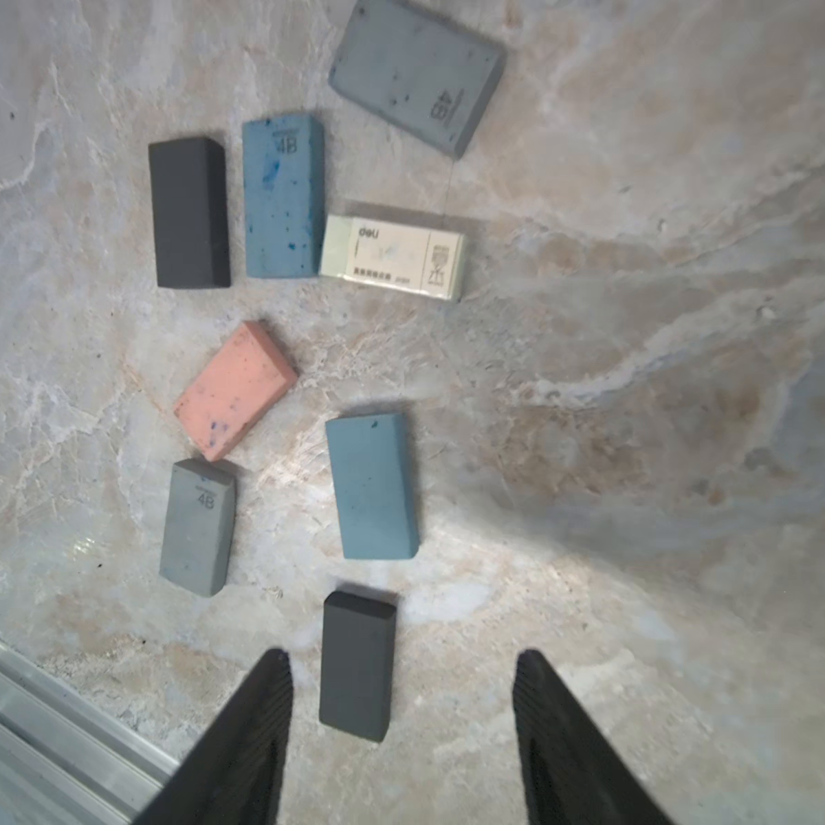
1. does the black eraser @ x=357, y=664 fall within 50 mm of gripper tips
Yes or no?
no
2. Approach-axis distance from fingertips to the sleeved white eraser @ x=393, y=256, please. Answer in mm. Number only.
77
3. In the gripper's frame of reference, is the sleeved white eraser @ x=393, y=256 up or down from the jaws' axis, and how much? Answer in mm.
65 up
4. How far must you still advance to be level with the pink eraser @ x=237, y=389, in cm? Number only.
8.4
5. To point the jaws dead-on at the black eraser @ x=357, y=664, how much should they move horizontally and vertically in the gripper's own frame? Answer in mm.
18 left and 57 down
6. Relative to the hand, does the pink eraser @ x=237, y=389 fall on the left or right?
left
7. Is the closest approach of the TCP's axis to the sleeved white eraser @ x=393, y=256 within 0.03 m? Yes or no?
no
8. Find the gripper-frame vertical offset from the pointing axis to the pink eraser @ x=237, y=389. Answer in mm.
23 up
